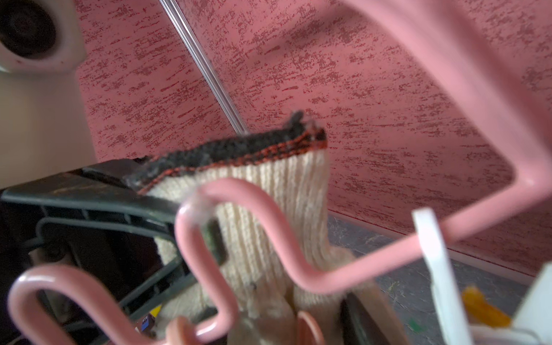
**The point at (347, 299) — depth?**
8.4 cm

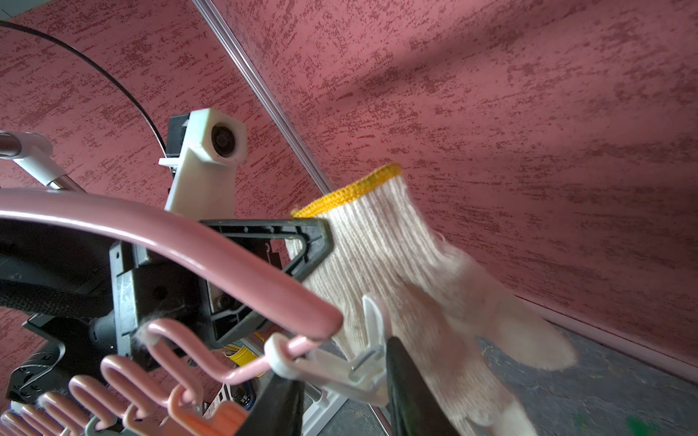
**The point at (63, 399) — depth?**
16.7 cm

